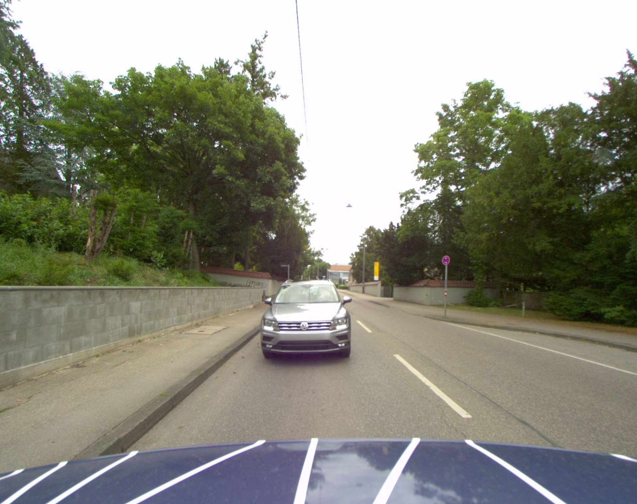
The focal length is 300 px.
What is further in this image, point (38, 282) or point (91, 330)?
point (38, 282)

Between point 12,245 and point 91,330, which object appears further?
point 12,245

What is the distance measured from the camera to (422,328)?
11.1 meters

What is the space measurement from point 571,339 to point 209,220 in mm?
17811

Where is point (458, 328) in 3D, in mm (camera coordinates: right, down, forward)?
(5645, 3095, 11916)

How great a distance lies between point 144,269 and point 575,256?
18522 millimetres

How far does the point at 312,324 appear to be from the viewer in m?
5.40

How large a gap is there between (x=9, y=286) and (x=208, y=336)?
441cm

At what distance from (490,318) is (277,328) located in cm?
1334

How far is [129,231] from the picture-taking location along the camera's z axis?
10913 millimetres

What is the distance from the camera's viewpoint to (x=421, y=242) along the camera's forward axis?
26.1 m

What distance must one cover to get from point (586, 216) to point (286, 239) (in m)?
22.8

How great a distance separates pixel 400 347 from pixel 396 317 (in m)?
7.74

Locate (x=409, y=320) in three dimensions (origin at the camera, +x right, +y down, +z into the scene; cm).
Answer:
(436, 329, 1415)

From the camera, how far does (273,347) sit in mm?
5410

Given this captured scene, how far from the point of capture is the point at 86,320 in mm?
4976

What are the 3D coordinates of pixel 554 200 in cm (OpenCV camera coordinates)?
(1021, -213, 1351)

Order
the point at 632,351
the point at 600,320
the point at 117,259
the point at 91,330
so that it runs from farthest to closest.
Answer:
the point at 600,320, the point at 117,259, the point at 632,351, the point at 91,330

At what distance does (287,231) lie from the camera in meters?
26.0

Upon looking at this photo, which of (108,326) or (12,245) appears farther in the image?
(12,245)

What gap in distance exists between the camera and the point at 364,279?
171 feet

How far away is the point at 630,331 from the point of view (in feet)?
35.7

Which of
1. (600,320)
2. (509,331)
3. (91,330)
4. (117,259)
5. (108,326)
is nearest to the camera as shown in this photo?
(91,330)
